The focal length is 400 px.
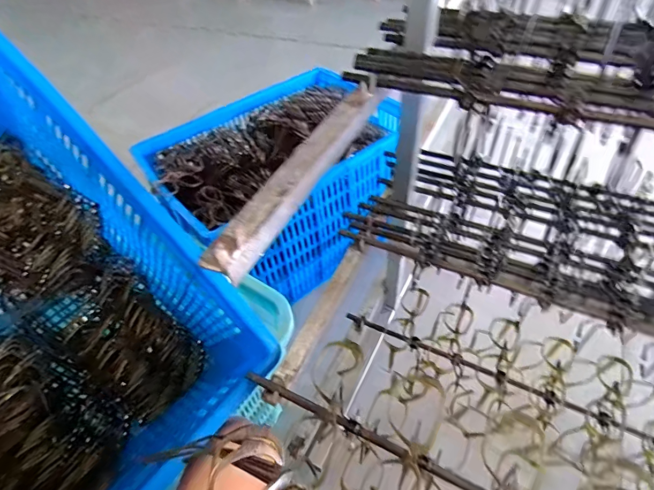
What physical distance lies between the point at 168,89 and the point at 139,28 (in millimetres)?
308

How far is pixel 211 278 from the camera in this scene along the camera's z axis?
1.833 ft

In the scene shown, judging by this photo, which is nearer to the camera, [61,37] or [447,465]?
[447,465]

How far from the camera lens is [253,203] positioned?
0.365 m

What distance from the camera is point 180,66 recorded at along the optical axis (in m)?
2.186

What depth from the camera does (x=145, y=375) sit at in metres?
0.725

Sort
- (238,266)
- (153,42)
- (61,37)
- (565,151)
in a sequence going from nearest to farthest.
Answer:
(238,266), (565,151), (61,37), (153,42)

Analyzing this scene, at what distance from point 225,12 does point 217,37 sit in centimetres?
21.4

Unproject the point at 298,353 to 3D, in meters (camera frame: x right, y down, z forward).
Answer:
(-0.039, 0.149, 0.547)

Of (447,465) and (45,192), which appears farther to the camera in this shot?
(45,192)

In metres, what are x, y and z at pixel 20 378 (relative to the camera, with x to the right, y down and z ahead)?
(-0.468, 0.204, 0.604)

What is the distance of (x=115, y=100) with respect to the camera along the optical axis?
1938mm

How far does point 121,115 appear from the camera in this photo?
77.02 inches

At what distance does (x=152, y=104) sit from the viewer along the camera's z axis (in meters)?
2.112

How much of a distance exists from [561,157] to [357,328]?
49.0 centimetres

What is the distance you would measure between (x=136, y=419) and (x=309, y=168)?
0.610 metres

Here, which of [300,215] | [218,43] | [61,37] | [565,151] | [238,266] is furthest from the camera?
[218,43]

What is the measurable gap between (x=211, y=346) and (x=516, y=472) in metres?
0.596

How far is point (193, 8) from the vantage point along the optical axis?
224.9 centimetres

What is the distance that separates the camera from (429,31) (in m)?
0.499

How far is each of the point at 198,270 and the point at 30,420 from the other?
0.355 metres

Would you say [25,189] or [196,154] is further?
[196,154]

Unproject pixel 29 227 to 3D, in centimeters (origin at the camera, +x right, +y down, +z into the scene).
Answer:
(-54.2, -3.1, 72.0)
